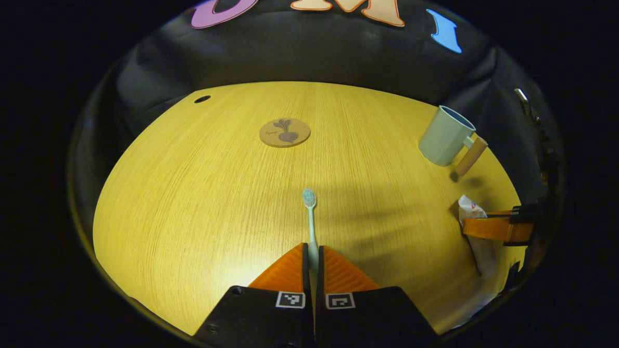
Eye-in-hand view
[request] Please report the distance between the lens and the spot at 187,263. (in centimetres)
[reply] 12 centimetres
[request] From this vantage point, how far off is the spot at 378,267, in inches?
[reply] 5 inches
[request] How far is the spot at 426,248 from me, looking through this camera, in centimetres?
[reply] 14 centimetres
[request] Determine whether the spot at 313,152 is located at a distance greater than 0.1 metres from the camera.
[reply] yes
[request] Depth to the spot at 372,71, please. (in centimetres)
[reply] 42 centimetres
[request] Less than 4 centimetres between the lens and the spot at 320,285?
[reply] no
